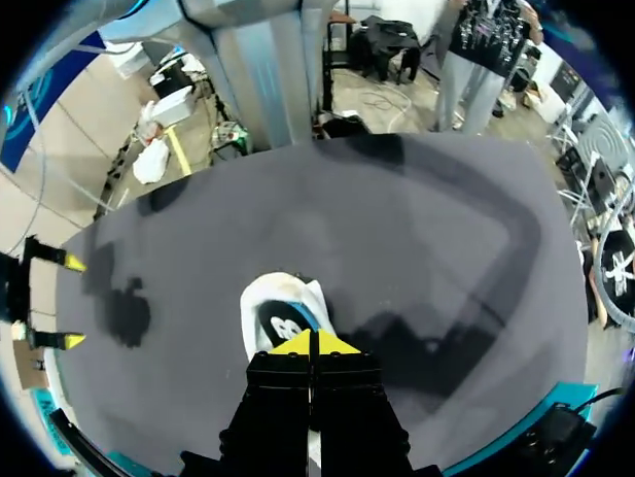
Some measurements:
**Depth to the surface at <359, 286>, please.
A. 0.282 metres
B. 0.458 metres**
A. 0.282 metres

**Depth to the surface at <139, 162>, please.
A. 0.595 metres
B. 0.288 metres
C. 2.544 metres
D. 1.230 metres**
D. 1.230 metres

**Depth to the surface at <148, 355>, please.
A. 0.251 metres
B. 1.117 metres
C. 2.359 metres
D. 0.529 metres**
A. 0.251 metres

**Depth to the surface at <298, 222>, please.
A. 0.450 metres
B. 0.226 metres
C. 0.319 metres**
C. 0.319 metres

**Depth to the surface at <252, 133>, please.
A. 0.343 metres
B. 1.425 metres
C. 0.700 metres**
C. 0.700 metres

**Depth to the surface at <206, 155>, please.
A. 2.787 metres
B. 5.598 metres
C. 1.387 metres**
C. 1.387 metres

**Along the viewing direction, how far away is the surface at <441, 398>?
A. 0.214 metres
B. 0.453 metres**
A. 0.214 metres

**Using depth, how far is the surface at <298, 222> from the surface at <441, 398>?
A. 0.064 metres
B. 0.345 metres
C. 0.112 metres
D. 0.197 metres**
B. 0.345 metres

